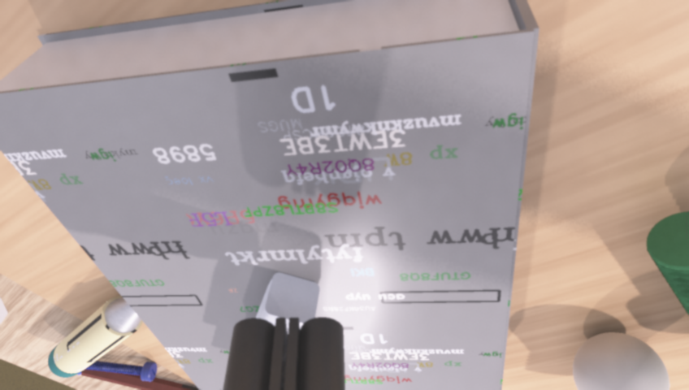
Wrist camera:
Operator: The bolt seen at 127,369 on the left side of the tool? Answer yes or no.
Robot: yes
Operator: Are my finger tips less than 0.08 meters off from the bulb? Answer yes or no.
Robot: no
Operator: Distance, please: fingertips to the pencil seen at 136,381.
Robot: 0.192 meters
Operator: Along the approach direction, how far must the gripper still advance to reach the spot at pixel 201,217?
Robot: 0.025 meters
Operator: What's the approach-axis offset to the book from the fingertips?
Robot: 0.021 meters
